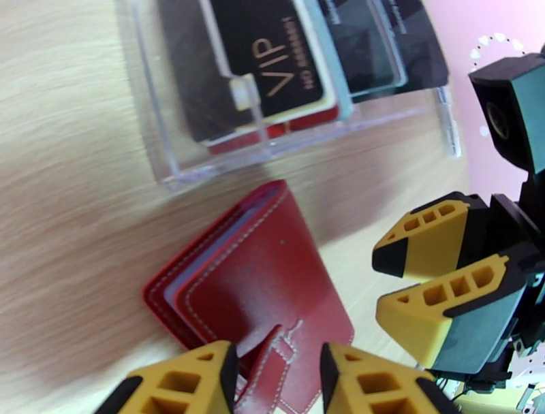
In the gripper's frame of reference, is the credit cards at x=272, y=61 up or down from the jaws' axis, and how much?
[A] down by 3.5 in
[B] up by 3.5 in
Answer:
[B] up by 3.5 in
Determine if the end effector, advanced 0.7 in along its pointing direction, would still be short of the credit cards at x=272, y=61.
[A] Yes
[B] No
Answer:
[A] Yes
